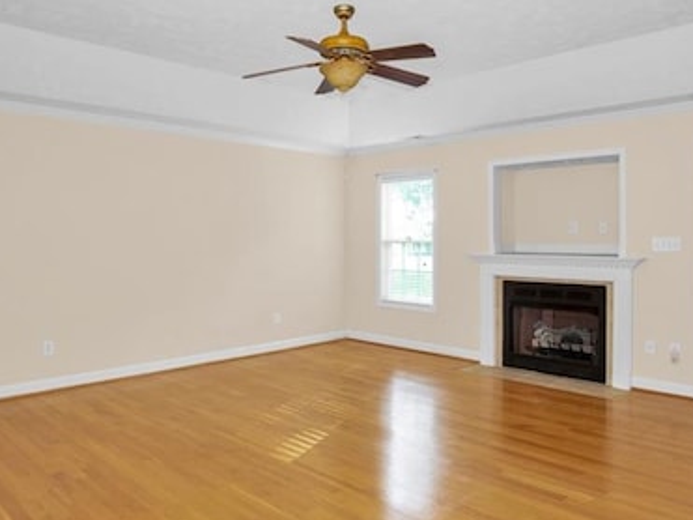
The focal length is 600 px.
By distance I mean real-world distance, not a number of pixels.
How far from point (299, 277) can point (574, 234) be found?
3.15 meters

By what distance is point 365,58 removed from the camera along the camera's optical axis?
333 centimetres

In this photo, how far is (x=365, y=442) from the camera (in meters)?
4.06

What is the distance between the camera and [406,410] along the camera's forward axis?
4819mm

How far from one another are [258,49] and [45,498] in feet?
11.7

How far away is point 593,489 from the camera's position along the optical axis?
3.37 m

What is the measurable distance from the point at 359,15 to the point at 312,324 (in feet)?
14.2

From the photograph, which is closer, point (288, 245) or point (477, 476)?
point (477, 476)

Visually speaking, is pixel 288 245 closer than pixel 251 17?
No

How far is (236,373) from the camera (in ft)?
19.8

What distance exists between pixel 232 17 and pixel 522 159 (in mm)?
3378

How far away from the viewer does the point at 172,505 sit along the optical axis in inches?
121

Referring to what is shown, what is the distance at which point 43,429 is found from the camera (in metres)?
4.23

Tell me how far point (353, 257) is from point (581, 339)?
2.99 metres

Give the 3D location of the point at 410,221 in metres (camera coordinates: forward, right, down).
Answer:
(7.45, 0.77, -0.48)

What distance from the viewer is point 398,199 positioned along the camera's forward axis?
758cm

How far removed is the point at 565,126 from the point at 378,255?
2720 mm

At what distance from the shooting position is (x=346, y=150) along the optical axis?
782cm

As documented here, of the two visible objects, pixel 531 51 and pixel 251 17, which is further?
pixel 531 51

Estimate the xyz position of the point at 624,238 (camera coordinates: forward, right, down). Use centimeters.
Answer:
(567, 253, -20)

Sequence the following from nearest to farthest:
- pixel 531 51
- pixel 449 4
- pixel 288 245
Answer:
pixel 449 4 → pixel 531 51 → pixel 288 245

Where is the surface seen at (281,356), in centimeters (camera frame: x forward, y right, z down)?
(689, -75, 109)

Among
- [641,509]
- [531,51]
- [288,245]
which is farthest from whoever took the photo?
[288,245]
